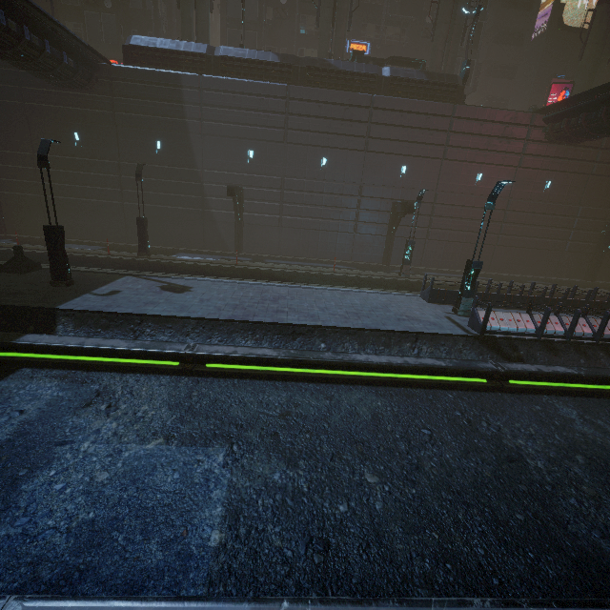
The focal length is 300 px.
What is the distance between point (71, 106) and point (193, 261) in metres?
14.2

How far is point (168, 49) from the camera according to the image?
20.8m

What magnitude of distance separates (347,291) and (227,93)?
54.8 ft

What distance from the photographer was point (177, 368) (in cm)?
929

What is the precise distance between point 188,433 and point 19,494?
9.51 feet

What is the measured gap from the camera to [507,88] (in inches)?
1315

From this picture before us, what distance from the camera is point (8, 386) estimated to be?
26.6ft

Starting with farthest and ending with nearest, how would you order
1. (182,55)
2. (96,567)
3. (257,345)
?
1. (182,55)
2. (257,345)
3. (96,567)

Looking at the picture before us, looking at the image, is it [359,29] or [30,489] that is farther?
[359,29]

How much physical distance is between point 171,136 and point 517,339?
2465 centimetres

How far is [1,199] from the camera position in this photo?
22734 mm

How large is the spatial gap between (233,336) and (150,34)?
3487cm

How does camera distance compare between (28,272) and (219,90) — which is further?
(219,90)

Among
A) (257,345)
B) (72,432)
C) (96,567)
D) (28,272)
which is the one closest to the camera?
(96,567)

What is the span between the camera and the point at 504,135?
2273cm

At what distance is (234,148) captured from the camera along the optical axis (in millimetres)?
22469

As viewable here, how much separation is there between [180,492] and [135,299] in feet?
28.3

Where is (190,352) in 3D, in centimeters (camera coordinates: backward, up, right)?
(-921, -142, -347)

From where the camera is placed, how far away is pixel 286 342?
10961 millimetres

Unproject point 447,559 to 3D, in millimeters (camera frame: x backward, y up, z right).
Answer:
(-4945, -4134, 2310)

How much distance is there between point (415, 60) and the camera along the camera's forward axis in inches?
958

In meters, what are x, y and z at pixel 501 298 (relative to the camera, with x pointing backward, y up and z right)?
(-15.51, 0.32, 10.01)

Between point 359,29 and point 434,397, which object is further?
point 359,29
